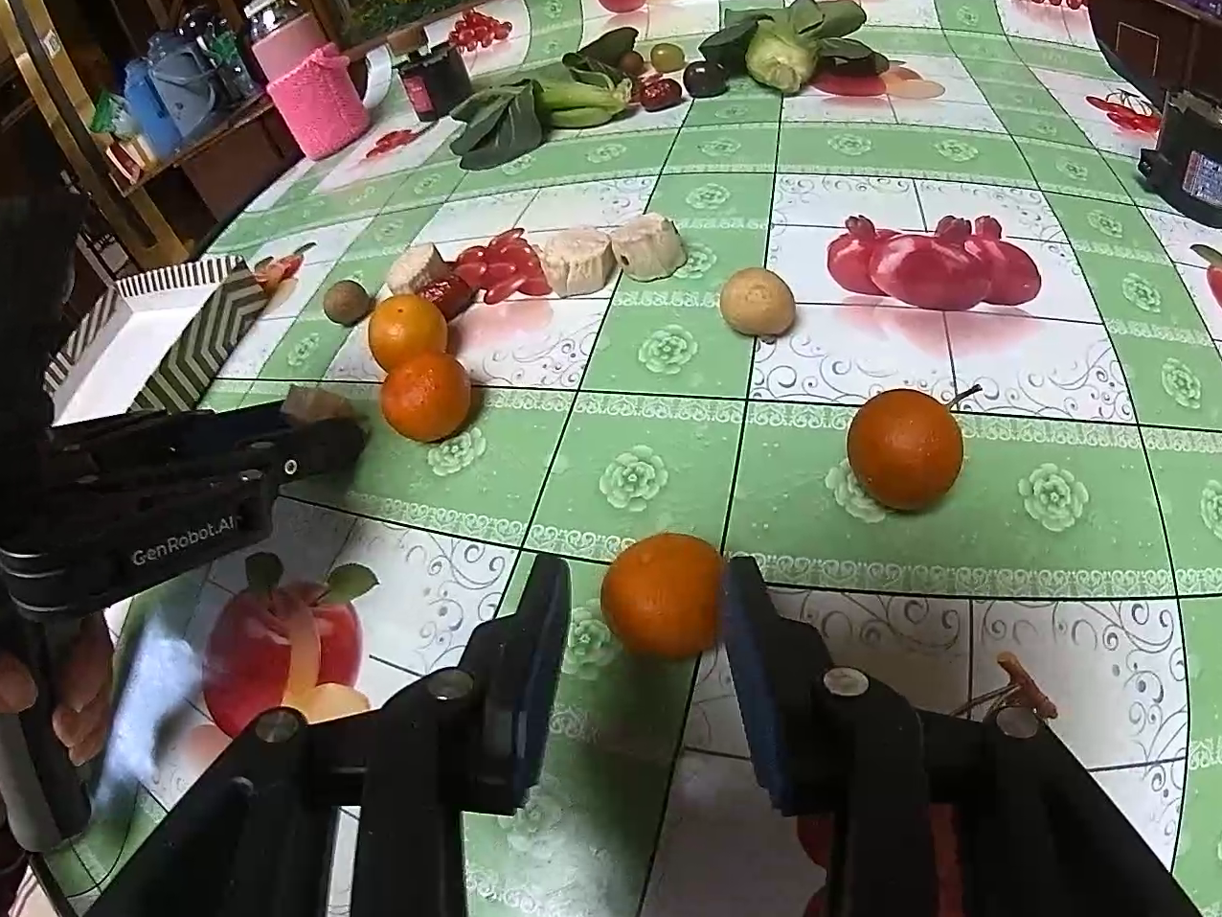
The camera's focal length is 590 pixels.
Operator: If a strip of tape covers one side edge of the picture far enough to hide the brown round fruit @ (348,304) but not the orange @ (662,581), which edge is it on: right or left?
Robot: left
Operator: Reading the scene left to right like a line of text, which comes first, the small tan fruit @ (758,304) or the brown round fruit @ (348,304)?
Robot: the brown round fruit
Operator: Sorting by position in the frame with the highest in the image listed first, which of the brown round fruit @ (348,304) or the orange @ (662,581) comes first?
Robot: the brown round fruit
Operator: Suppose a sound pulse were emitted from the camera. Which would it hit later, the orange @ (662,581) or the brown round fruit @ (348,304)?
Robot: the brown round fruit
